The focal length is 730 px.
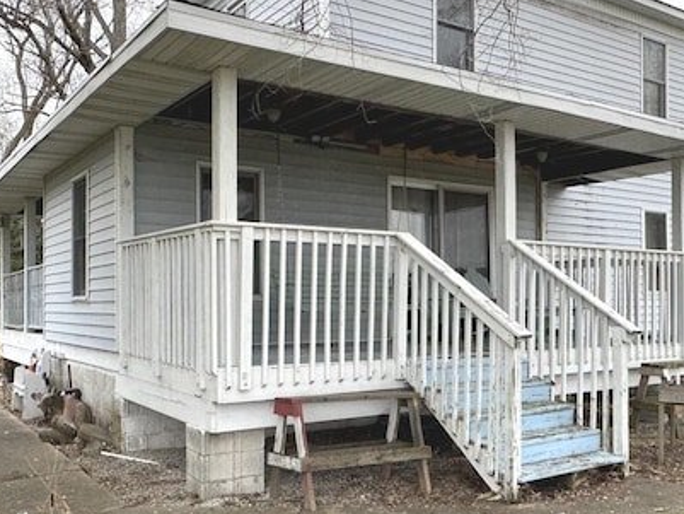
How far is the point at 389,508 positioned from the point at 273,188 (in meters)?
4.07

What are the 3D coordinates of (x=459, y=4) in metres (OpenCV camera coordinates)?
(1.59, -3.36, 9.94)

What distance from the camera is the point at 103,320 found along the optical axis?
7730mm

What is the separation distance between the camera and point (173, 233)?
5576mm

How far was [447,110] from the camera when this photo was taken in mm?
6446

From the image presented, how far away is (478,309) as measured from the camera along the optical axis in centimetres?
508

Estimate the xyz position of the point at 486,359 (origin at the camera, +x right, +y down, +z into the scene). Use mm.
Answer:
(1324, 934, 6578)

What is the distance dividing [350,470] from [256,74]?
3230mm

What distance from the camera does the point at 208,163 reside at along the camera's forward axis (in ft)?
25.0

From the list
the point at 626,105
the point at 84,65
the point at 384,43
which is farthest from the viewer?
the point at 84,65

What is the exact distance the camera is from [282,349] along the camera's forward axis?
5150 mm

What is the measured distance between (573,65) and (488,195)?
3021 mm

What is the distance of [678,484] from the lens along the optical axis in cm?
538

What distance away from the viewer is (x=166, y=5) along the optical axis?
462 cm

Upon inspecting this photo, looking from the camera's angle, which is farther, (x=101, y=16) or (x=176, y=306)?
(x=101, y=16)

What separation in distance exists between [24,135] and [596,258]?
21.3 metres

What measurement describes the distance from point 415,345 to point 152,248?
225cm

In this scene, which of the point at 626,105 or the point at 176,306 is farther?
the point at 626,105

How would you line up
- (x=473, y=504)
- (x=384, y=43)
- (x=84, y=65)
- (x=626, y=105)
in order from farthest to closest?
(x=84, y=65)
(x=626, y=105)
(x=384, y=43)
(x=473, y=504)

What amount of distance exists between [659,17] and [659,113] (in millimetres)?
1539

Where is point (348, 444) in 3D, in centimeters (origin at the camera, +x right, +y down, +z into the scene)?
(6, 163, 629)

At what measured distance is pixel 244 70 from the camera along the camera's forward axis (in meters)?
5.35

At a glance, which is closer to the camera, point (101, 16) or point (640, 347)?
point (640, 347)
